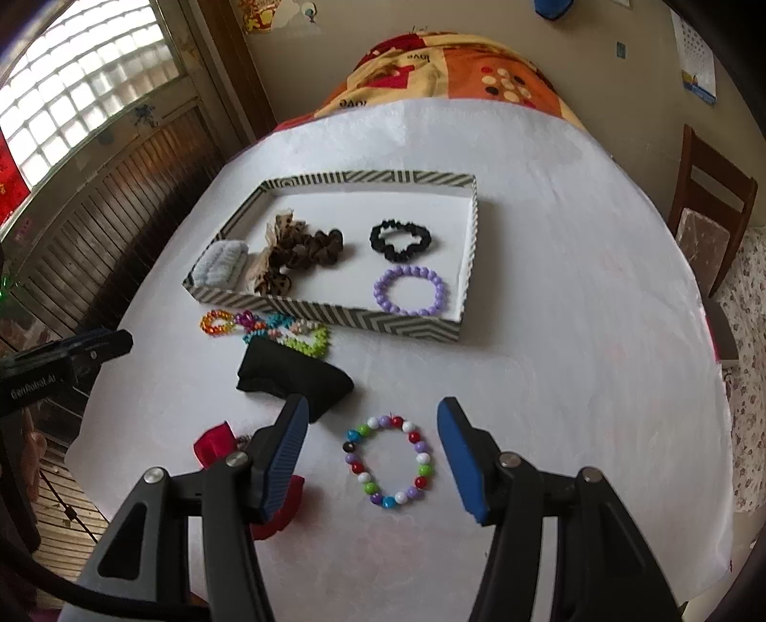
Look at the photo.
grip width for the black scrunchie at <378, 245> (cm) = 6.6
distance camera to the black scrunchie at <378, 245> (cm) = 30.8
